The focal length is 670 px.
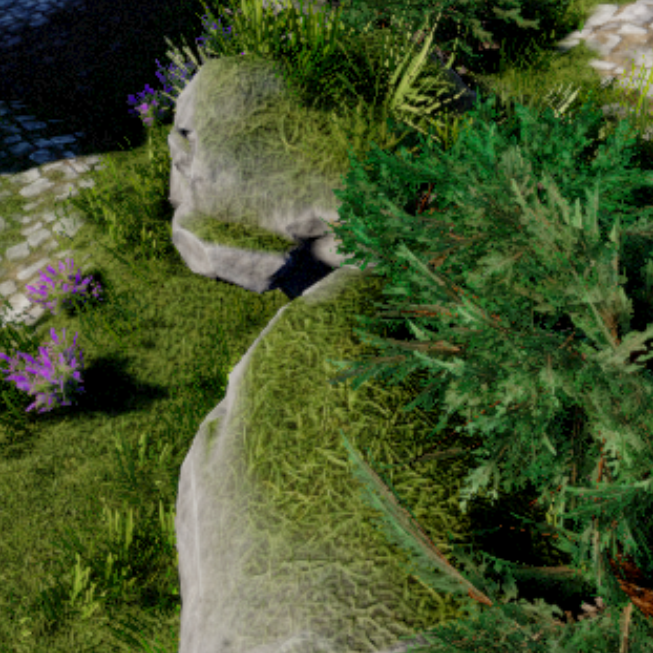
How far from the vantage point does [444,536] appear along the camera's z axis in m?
2.86

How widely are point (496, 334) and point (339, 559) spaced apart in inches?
43.1

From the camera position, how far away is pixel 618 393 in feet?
7.72

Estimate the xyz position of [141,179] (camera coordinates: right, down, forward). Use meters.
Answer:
(-2.04, -1.63, 7.06)

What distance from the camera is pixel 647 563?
97.8 inches

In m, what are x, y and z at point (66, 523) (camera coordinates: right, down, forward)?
(-1.83, 1.32, 4.84)

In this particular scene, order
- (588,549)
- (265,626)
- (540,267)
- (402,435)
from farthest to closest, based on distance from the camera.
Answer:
(402,435) → (265,626) → (540,267) → (588,549)

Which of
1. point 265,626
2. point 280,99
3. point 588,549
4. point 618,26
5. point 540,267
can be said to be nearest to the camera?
point 588,549

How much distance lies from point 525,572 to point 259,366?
1677 millimetres

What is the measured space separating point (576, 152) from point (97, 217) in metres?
5.34

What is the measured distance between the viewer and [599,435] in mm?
2381

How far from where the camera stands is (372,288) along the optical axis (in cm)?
400

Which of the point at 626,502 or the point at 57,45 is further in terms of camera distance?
the point at 57,45

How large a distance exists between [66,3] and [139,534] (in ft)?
40.0

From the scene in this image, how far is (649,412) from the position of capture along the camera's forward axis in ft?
7.62

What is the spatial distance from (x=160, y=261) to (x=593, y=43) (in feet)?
14.5

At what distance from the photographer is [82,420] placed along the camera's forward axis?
5331mm

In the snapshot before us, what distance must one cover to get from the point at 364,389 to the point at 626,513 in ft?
4.57

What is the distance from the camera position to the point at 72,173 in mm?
8331

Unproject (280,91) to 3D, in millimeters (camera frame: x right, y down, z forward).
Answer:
(-365, -1861, 5040)

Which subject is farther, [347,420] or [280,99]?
[280,99]

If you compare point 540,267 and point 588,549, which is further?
point 540,267

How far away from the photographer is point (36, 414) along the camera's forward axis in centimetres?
545
